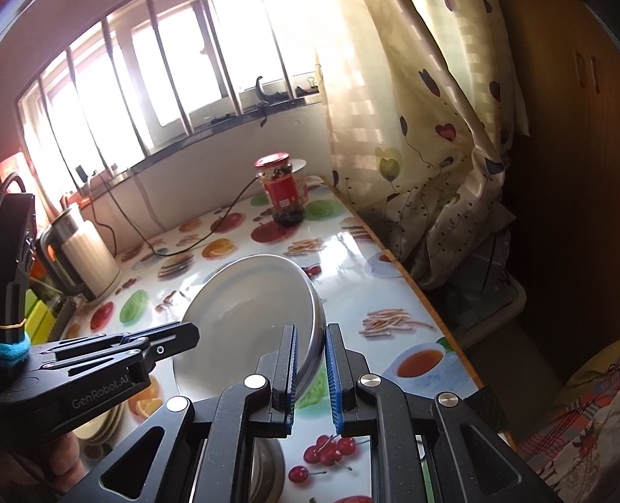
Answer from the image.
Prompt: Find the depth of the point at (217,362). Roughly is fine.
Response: The point at (217,362) sits about 15 cm away.

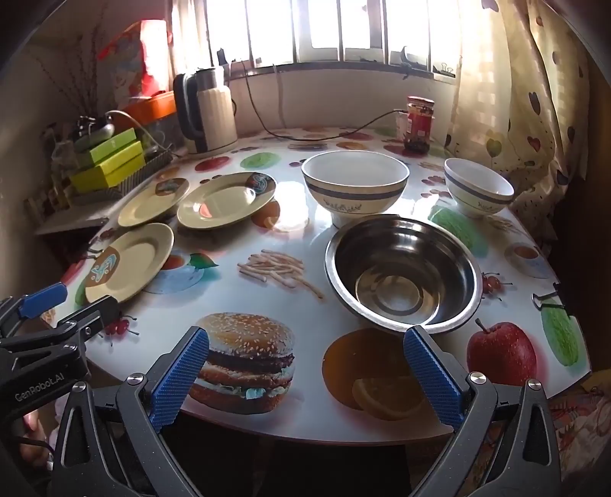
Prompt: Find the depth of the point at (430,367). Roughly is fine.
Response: The point at (430,367) sits about 8 cm away.

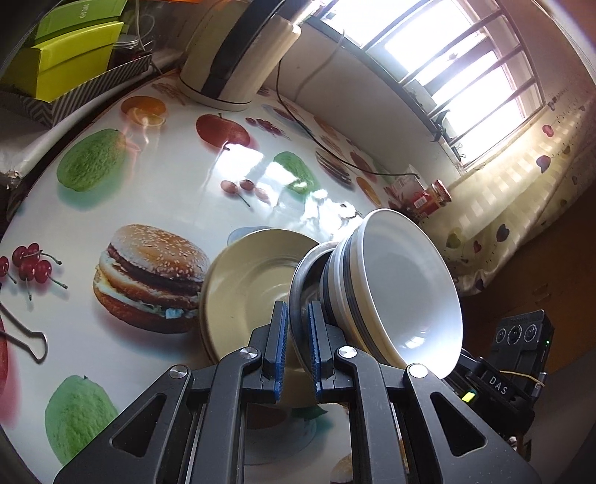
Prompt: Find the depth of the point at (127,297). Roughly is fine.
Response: The point at (127,297) sits about 13 cm away.

